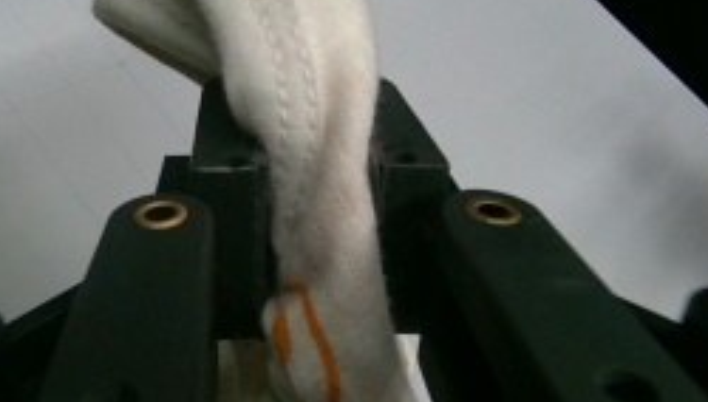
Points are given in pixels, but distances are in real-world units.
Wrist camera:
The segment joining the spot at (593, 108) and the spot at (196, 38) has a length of 42.2cm.
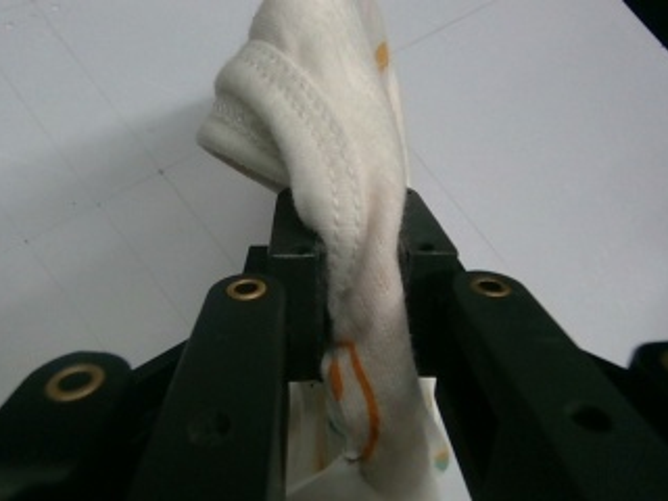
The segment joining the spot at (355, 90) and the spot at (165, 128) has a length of 13.5cm.
